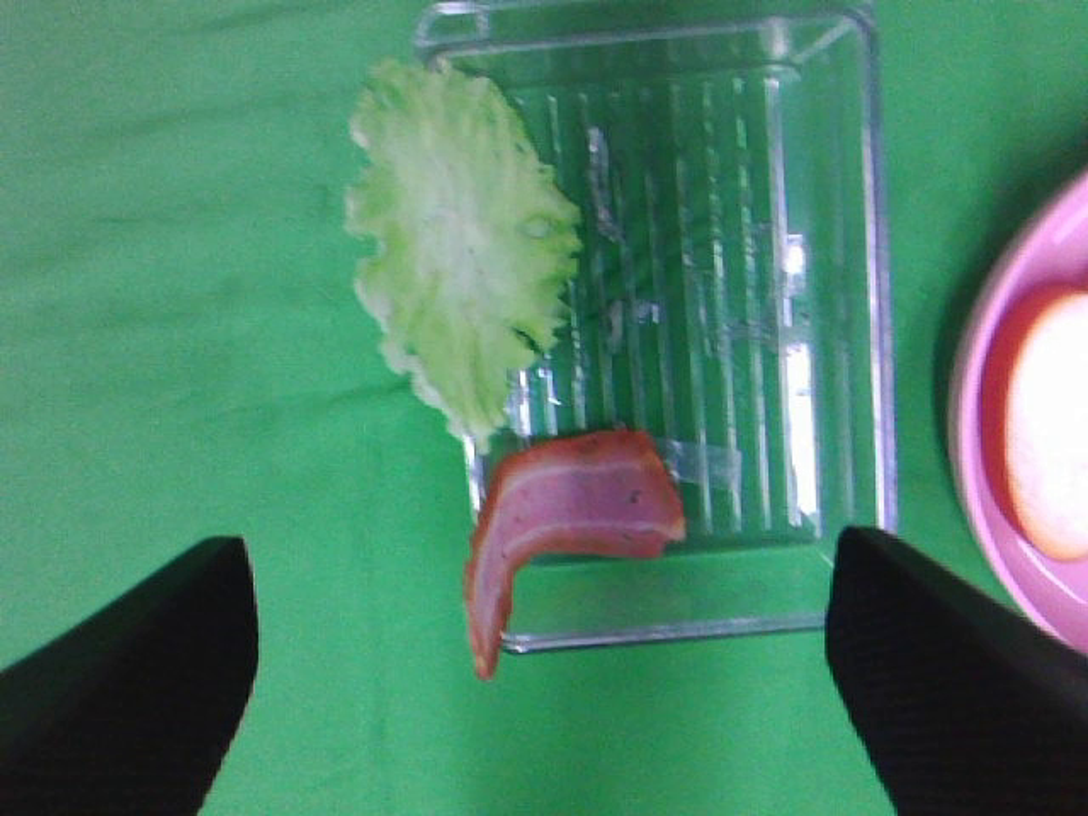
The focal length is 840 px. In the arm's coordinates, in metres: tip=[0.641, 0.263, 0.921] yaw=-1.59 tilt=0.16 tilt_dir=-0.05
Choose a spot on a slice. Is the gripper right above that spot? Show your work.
Slice: at (595, 493)
Where the gripper would land: (528, 356)
Gap right in the image ≈ 0.026 m
Gap up in the image ≈ -0.051 m
Image right, in the arm's axes = (cos(yaw), sin(yaw)) = (cos(-1.59), sin(-1.59)) = (-0.019, -1.000)
Image up, in the arm's axes = (-sin(yaw), cos(yaw)) = (1.000, -0.019)
Move = gap right × image right + gap up × image up = 0.026 × (-0.019, -1.000) + (-0.051) × (1.000, -0.019) = (-0.051, -0.025) m
Target = tip + move = (0.641, 0.263) + (-0.051, -0.025) = (0.590, 0.238) m
Distance to move = √((-0.051)² + (-0.025)²) = 0.057 m
Lined up (within 0.02 m)? 0.057 ≥ 0.02, so no
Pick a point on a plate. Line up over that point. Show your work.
Plate: at (1048, 254)
Where the gripper would land: (528, 356)
Gap right in the image ≈ 0.177 m
Gap up in the image ≈ 0.039 m
Image right, in the arm's axes = (cos(yaw), sin(yaw)) = (cos(-1.59), sin(-1.59)) = (-0.019, -1.000)
Image up, in the arm's axes = (-sin(yaw), cos(yaw)) = (1.000, -0.019)
Move = gap right × image right + gap up × image up = 0.177 × (-0.019, -1.000) + 0.039 × (1.000, -0.019) = (0.036, -0.178) m
Target = tip + move = (0.641, 0.263) + (0.036, -0.178) = (0.677, 0.085) m
Distance to move = √(0.036² + (-0.178)²) = 0.182 m
Already lined up (within 0.02 m)? 0.182 ≥ 0.02, so no
